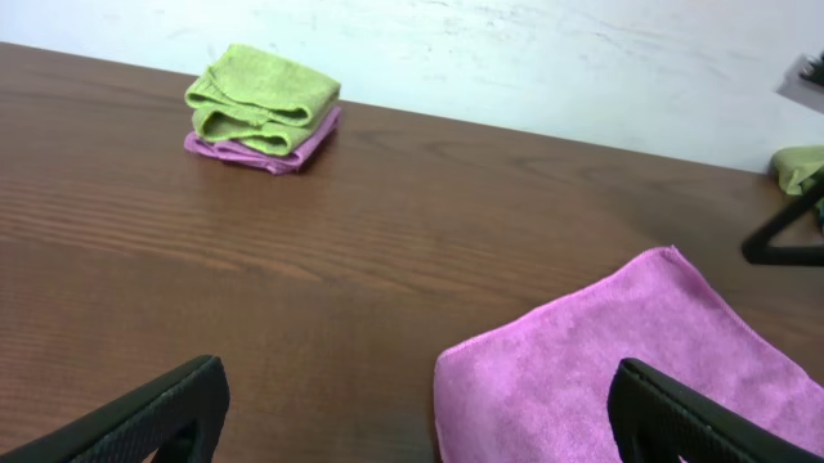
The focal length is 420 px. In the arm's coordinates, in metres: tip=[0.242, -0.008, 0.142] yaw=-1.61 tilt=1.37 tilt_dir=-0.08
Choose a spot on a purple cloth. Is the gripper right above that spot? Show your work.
Purple cloth: pixel (524, 377)
Where the gripper would land: below the image
Error right in the image ~ 0.104 m
Error up in the image ~ 0.109 m
Image right, in the arm's axes = (cos(yaw), sin(yaw)) = (cos(-1.61), sin(-1.61)) = (-0.039, -0.999)
Image up, in the arm's axes = (-sin(yaw), cos(yaw)) = (0.999, -0.039)
Move = error right * image right + error up * image up = 0.104 * (-0.039, -0.999) + 0.109 * (0.999, -0.039) = (0.105, -0.108) m
Target = tip + move = (0.242, -0.008) + (0.105, -0.108) = (0.347, -0.116) m
Length of the move = sqrt(0.105**2 + (-0.108)**2) = 0.151 m
Lined up (within 0.02 m)? 0.151 >= 0.02, so no
